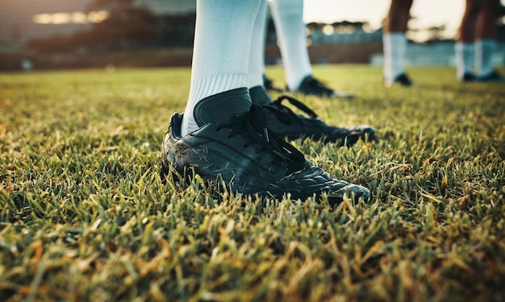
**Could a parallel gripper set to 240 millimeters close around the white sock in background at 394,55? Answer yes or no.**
yes

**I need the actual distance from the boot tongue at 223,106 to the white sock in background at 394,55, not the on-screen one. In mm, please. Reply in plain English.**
Straight-line distance, the boot tongue at 223,106 to the white sock in background at 394,55: 1926 millimeters.

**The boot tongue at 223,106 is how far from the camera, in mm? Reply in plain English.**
The z-distance from the camera to the boot tongue at 223,106 is 659 millimeters.

